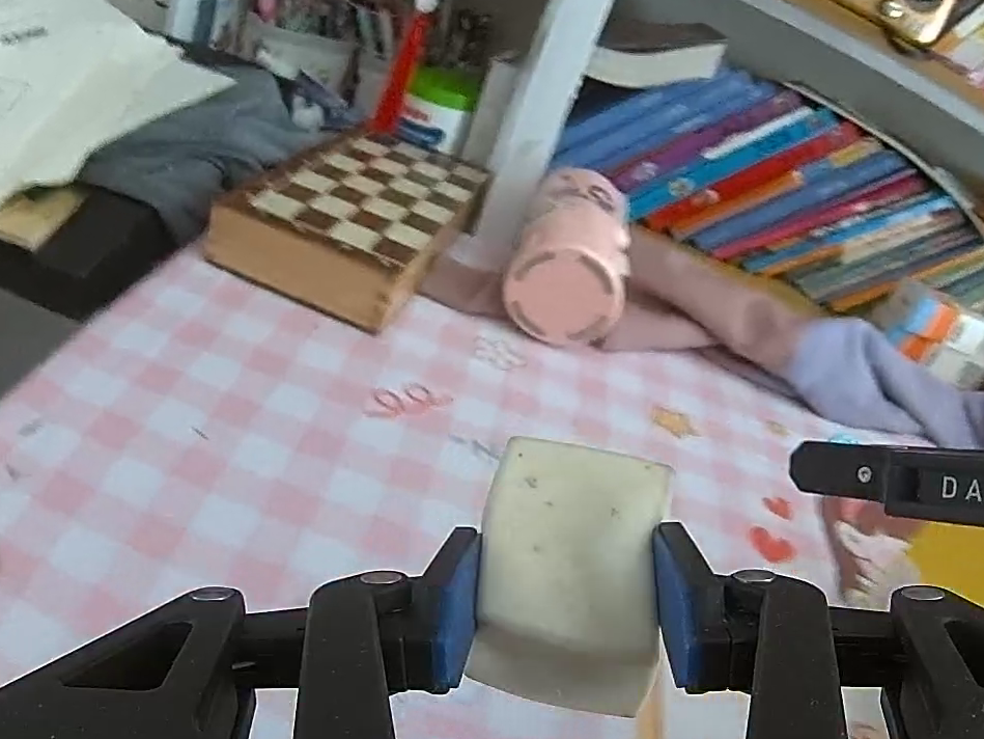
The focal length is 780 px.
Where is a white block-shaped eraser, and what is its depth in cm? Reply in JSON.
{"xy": [572, 554], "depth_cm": 13.1}
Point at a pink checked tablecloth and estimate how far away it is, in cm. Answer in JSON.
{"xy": [209, 430], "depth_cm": 38.3}
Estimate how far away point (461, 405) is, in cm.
49.5
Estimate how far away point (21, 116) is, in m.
0.472
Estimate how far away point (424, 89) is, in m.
0.727
